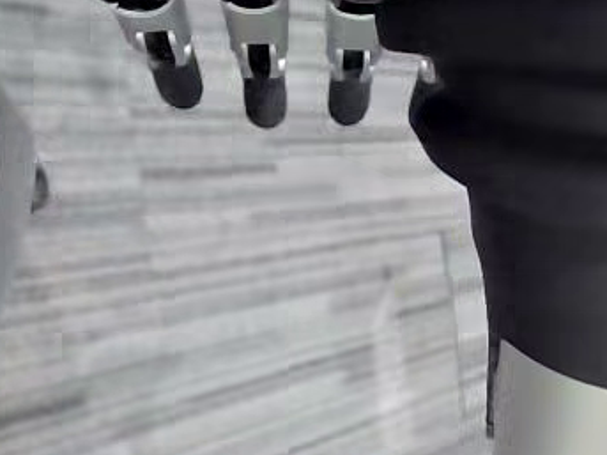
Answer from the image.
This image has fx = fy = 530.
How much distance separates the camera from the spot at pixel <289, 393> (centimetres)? 71.0cm, roughly.
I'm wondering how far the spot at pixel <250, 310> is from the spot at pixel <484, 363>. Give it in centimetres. They're about 46.0cm apart.
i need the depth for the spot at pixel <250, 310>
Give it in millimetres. Somewhere near 686mm.
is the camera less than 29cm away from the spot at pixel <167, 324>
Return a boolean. False
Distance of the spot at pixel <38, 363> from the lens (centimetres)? Around 55.3cm.
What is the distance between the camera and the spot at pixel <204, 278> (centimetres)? Looks like 65.5cm.
